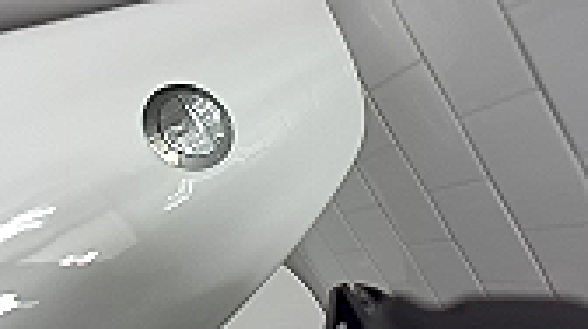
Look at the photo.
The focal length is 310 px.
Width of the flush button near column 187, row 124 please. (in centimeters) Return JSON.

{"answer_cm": 5.5}

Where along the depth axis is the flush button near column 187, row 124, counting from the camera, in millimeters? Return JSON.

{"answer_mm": 200}

